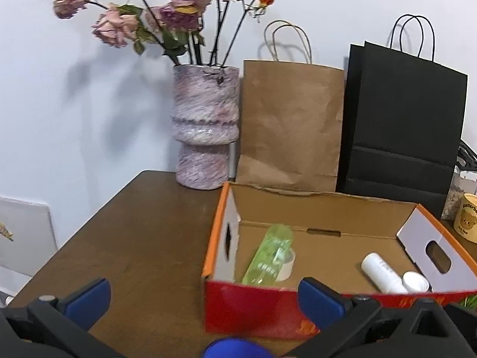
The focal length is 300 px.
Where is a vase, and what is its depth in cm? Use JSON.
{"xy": [206, 114], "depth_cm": 50.1}
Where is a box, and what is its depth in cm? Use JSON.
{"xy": [337, 230], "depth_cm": 43.9}
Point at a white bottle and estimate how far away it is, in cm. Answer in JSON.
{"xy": [388, 281], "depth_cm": 29.5}
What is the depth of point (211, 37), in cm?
54.9
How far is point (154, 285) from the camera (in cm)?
32.6
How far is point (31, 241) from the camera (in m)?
0.895
